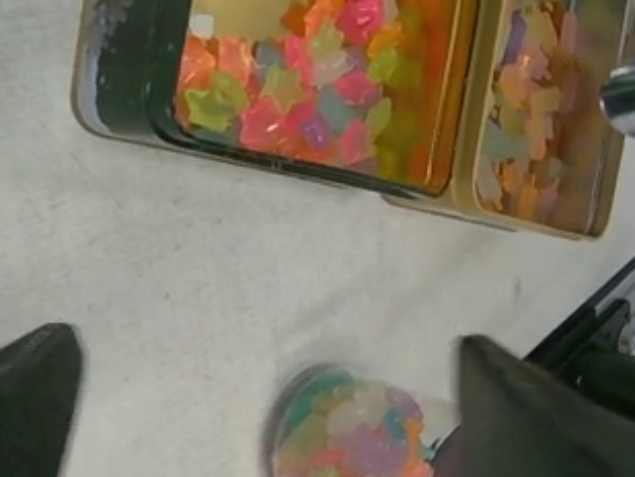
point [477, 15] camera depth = 15.2 in
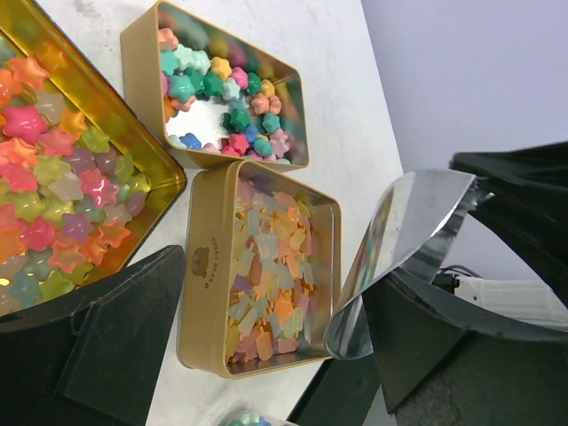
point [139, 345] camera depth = 4.2 in
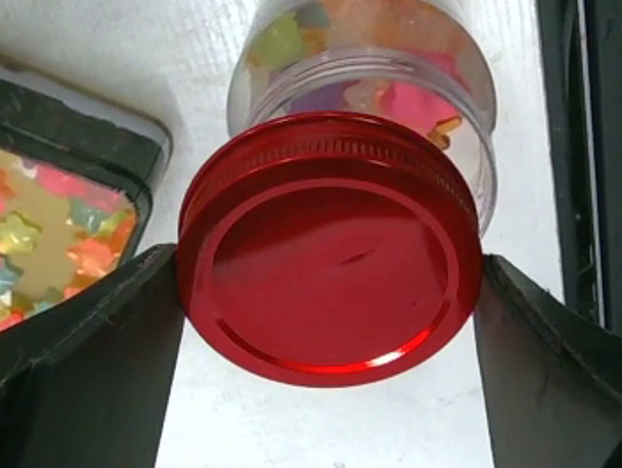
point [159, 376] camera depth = 5.3 in
